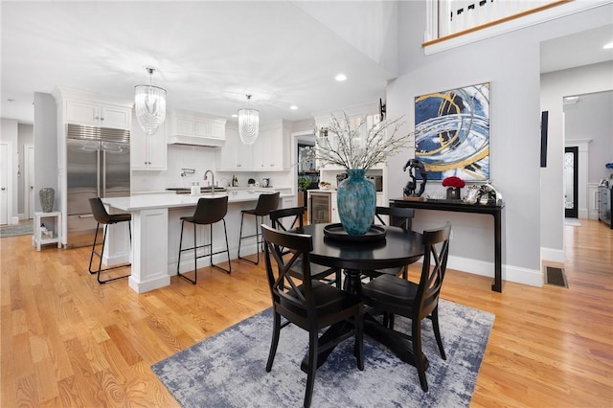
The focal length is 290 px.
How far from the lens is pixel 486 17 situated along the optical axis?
337cm

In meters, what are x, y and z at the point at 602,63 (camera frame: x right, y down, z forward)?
(3.52, -1.67, 3.46)

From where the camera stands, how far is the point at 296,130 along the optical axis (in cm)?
701

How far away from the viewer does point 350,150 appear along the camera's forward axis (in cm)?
201

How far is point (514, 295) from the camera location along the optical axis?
280 cm

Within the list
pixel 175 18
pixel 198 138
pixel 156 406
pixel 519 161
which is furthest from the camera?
pixel 198 138

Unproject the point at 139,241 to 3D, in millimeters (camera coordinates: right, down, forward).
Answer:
(-1634, 370, 2848)

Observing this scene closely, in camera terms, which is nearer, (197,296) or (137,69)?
(197,296)

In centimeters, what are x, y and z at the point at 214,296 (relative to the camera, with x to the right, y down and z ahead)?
(-88, 88, 279)

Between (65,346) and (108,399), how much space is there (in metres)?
0.78

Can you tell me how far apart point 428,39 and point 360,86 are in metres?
1.08

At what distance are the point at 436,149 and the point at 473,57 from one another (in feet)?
3.54

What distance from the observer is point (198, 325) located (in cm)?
225

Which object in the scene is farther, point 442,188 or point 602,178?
point 602,178

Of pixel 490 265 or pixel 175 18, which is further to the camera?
pixel 490 265

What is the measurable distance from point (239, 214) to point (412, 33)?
129 inches

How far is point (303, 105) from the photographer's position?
5562mm

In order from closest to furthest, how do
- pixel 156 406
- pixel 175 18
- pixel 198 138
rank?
1. pixel 156 406
2. pixel 175 18
3. pixel 198 138

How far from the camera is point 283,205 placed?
4434 millimetres

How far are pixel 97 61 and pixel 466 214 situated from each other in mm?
4691

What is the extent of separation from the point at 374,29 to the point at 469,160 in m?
1.89

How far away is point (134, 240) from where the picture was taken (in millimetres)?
2951

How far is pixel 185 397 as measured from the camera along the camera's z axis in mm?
1493
